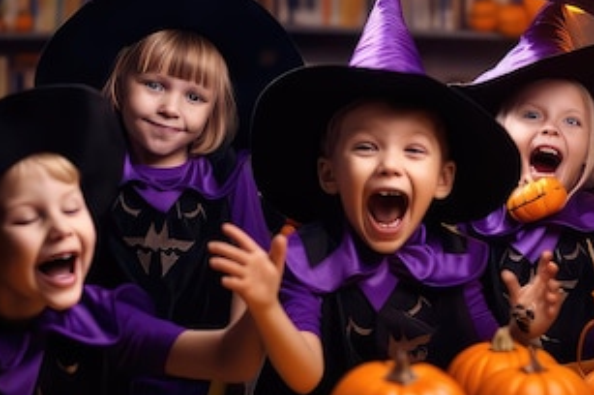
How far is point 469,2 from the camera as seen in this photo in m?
7.22

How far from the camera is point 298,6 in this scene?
759cm

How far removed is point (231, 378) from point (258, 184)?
512mm

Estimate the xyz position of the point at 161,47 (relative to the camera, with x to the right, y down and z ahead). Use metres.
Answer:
(-0.25, -0.28, 3.54)

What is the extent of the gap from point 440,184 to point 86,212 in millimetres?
686

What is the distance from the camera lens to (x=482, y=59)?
7490mm

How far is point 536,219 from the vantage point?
3.53 m

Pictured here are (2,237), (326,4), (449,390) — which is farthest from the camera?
(326,4)

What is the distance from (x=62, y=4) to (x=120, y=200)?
4037 mm

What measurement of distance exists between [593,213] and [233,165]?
0.69 meters

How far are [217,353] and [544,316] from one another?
1.82ft

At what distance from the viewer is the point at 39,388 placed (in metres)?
2.83

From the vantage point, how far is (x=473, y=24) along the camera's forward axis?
282 inches

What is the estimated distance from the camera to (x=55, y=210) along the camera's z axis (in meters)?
2.77

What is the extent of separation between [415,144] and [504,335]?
2.05ft

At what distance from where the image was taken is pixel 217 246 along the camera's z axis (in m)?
2.48

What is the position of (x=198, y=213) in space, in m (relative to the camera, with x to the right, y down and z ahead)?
(-0.18, 0.03, 3.53)

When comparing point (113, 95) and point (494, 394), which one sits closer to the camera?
point (494, 394)

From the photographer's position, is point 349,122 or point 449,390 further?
point 349,122

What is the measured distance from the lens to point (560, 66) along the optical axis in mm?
3586

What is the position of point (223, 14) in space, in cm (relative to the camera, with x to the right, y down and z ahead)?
(-14, -34, 354)

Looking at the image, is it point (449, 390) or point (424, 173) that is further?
point (424, 173)

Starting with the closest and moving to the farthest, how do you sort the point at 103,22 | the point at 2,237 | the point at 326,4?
the point at 2,237 < the point at 103,22 < the point at 326,4
